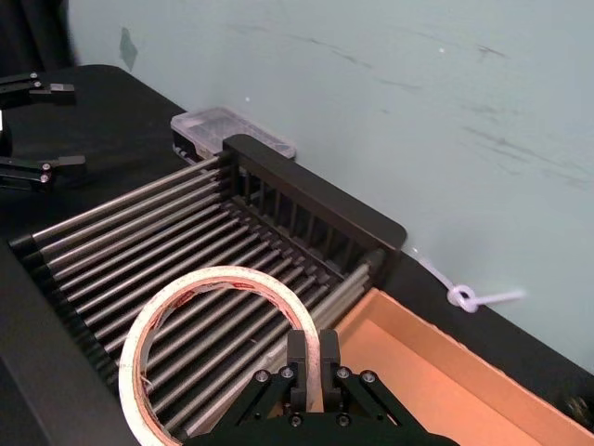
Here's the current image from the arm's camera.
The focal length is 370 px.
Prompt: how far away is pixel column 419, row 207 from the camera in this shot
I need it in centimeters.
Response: 37cm

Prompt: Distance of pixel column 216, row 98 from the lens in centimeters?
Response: 53cm

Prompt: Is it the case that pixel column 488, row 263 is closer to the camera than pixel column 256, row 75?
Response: yes

